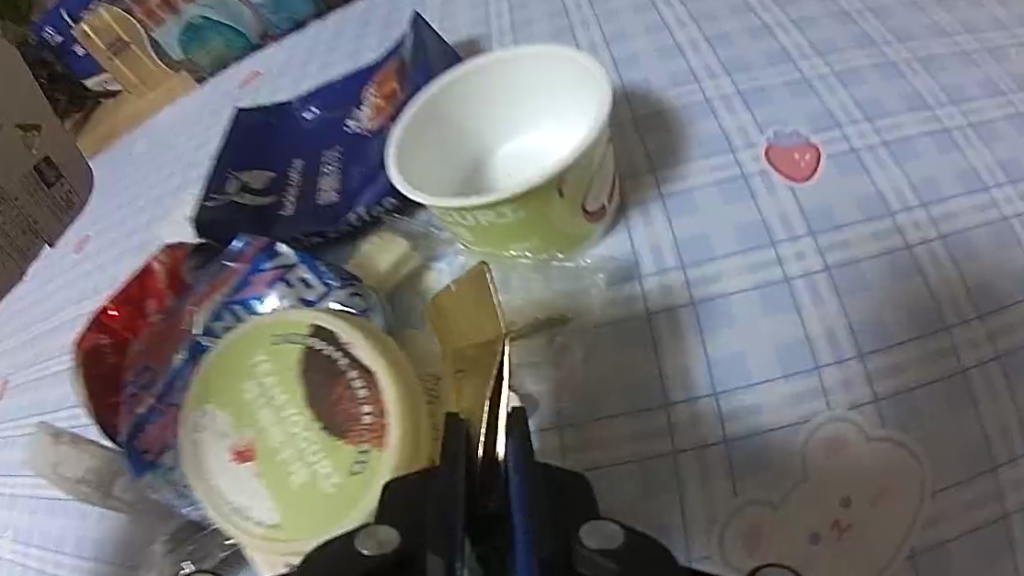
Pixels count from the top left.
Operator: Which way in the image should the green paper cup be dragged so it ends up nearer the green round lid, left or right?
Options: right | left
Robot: left
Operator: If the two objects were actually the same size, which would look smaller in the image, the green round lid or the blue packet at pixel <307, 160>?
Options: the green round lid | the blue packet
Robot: the blue packet
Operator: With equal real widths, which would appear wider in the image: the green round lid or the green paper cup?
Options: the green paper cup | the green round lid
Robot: the green round lid
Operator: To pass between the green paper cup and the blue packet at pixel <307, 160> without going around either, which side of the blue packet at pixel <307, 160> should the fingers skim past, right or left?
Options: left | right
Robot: right
